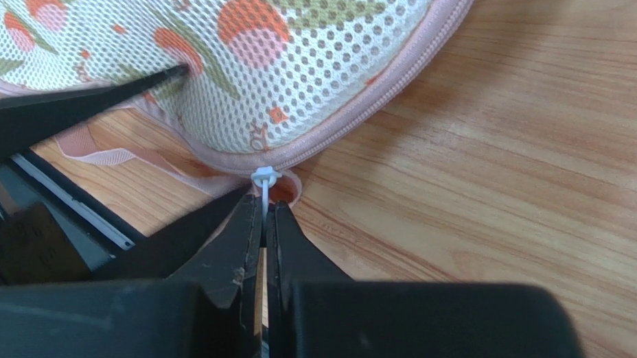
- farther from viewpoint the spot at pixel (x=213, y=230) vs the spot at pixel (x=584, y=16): the spot at pixel (x=213, y=230)
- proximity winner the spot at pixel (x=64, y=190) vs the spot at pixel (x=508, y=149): the spot at pixel (x=508, y=149)
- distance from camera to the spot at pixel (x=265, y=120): 141 mm
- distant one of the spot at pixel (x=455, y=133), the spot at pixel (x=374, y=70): the spot at pixel (x=455, y=133)
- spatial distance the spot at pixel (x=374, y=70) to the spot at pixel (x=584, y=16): 61 mm
